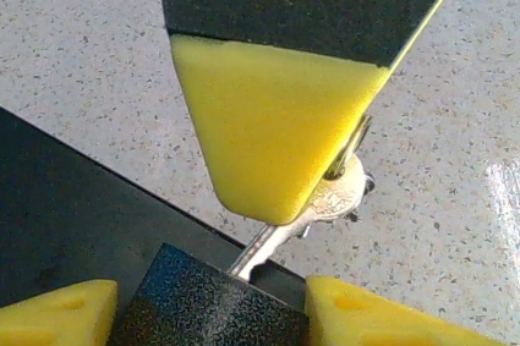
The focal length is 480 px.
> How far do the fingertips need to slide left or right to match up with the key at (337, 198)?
0.028 m right
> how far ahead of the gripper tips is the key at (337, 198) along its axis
0.017 m
